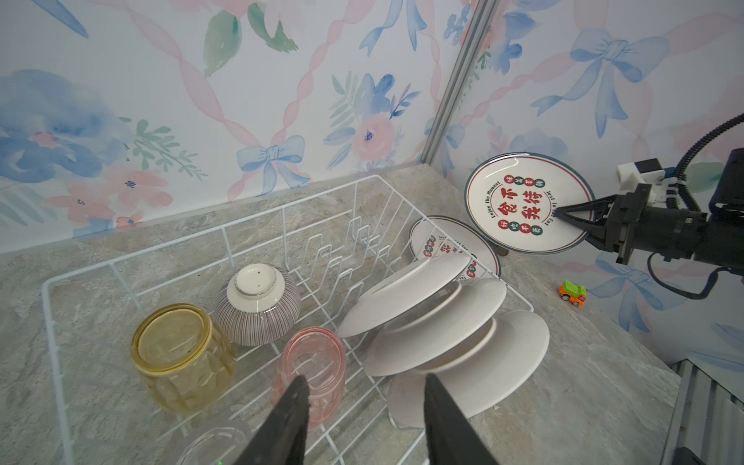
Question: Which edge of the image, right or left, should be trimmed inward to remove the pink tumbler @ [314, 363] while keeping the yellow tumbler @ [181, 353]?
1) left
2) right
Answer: 2

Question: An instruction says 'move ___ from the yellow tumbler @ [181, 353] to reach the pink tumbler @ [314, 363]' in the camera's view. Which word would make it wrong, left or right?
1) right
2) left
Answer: 2

